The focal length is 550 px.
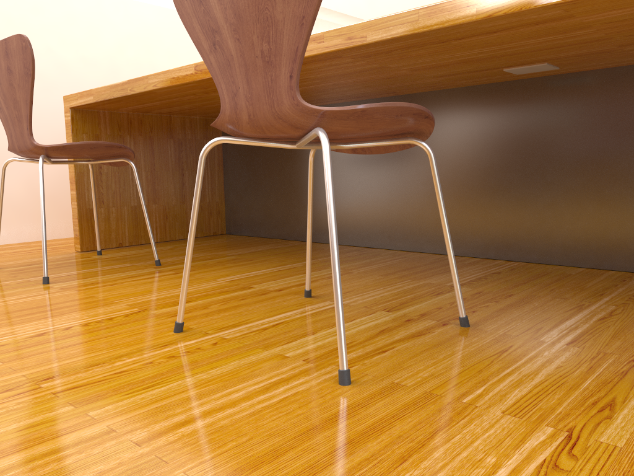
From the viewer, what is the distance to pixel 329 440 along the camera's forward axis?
0.61m

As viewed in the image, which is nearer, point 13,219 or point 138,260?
point 138,260

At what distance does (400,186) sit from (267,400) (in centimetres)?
138

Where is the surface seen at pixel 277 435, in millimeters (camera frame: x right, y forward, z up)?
(-45, 625, -225)

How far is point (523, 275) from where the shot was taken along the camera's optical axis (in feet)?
4.95

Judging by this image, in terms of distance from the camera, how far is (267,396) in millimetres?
735

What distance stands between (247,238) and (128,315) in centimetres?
134

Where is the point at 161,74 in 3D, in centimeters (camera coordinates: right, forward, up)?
(-47, 166, 50)

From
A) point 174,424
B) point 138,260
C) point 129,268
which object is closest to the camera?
point 174,424

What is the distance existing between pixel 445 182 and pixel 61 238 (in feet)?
6.17

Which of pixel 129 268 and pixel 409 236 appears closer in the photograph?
pixel 129 268

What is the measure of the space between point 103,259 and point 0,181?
41 cm

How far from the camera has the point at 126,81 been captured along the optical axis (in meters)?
1.80

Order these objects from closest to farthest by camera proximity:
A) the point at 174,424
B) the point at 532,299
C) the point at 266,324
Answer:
1. the point at 174,424
2. the point at 266,324
3. the point at 532,299

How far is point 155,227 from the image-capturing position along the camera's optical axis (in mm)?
2403

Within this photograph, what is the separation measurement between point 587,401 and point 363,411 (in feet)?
0.93

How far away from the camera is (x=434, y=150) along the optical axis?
1880 mm

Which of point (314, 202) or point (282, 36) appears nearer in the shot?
point (282, 36)

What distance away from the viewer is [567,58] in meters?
1.35

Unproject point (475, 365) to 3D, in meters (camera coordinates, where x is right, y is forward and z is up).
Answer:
(0.24, 0.83, -0.19)

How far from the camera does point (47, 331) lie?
3.50ft

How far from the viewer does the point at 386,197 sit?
6.68ft

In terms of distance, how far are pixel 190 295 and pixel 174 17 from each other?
2.25 metres
